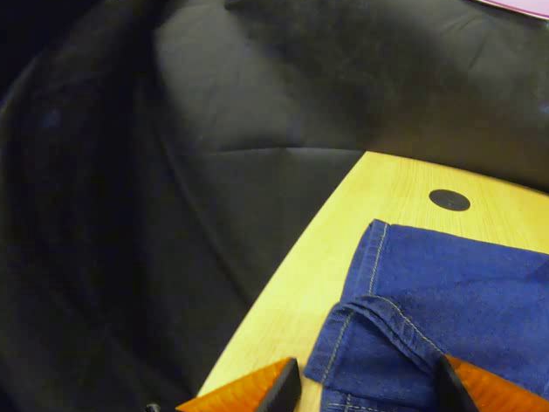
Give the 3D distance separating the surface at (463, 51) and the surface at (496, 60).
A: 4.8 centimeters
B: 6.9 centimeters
A
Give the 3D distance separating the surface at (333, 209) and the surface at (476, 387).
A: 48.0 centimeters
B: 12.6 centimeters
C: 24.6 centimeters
C
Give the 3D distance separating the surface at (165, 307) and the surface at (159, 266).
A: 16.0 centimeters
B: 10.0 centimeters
B
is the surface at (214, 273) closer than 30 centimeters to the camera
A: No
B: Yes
A
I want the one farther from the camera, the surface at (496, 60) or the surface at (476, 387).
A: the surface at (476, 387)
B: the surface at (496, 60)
B
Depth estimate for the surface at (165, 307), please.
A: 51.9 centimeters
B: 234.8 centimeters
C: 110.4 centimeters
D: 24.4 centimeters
A
